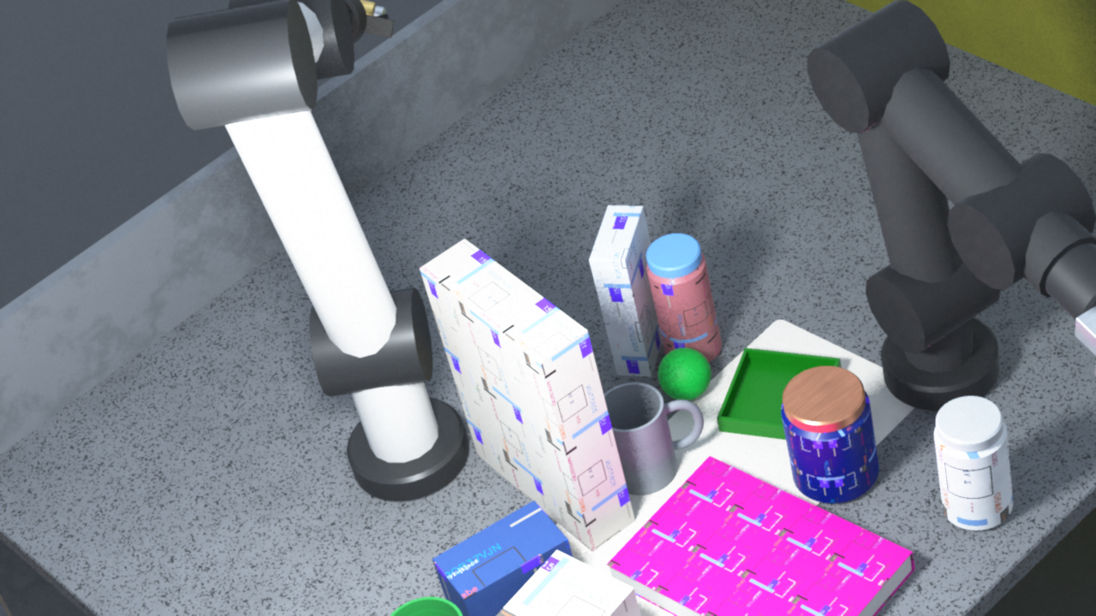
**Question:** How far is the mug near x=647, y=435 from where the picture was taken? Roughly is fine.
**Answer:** 2.3 m

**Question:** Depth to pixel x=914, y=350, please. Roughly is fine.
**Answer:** 2.3 m

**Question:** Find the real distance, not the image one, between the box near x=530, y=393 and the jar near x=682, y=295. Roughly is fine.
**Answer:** 0.3 m

